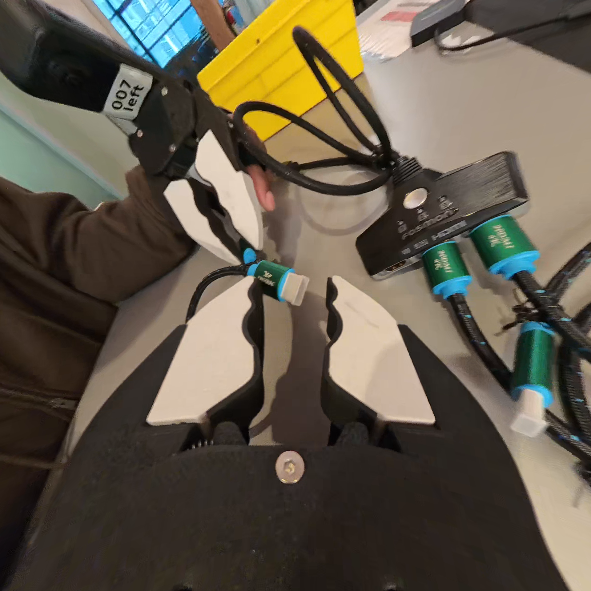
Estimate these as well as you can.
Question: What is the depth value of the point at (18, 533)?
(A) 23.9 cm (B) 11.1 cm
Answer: A

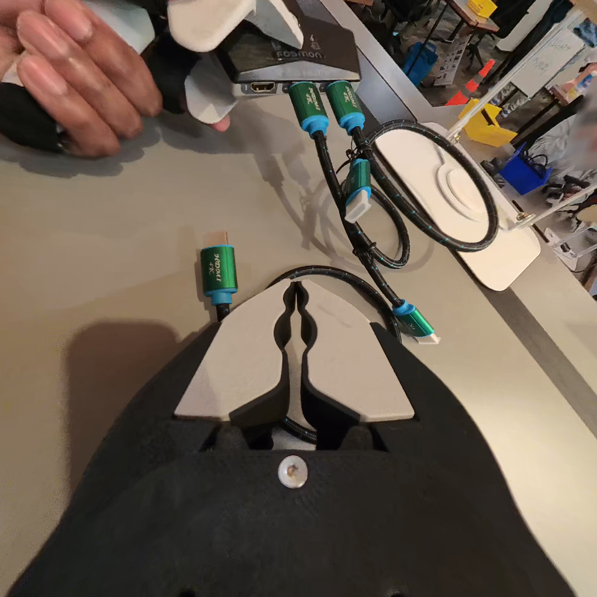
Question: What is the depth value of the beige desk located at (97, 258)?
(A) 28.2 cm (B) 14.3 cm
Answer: B

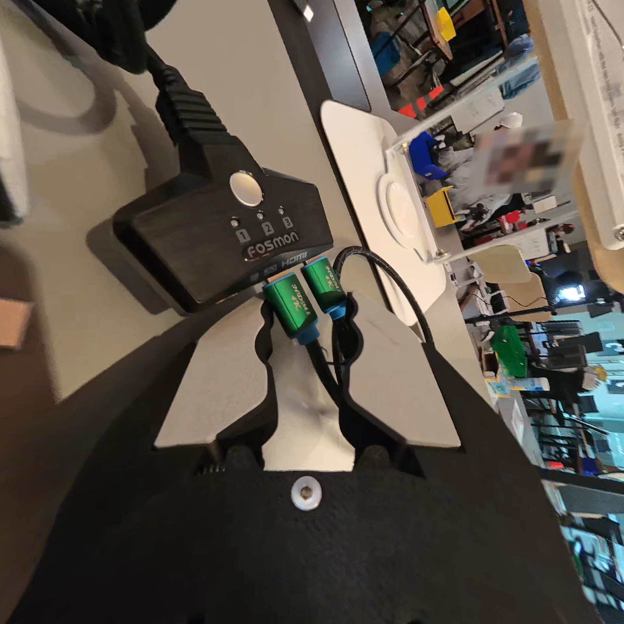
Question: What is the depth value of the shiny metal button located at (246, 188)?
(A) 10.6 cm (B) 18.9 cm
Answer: A

